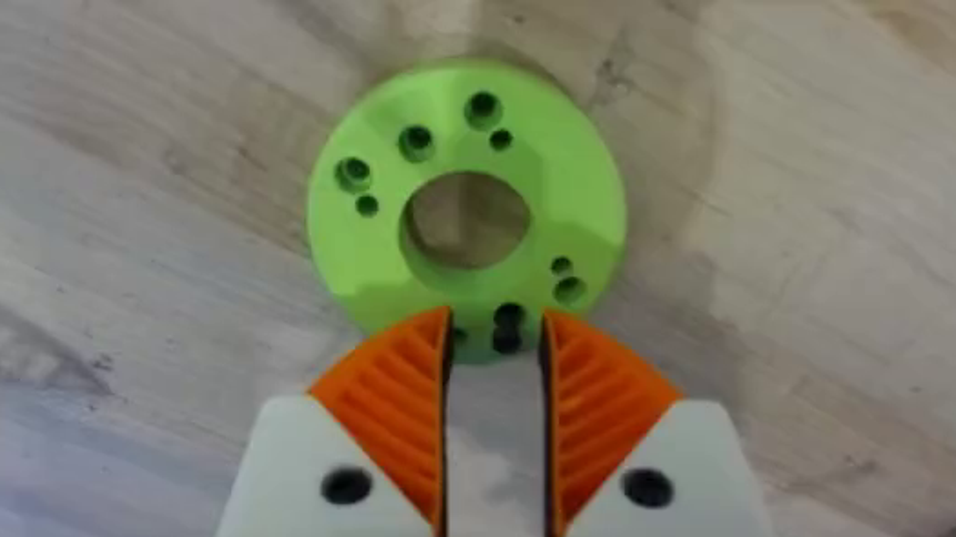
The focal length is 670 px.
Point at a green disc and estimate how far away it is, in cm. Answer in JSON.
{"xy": [461, 117], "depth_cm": 17.5}
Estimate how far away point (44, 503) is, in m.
0.272
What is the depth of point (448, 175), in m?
0.203
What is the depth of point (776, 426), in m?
0.248
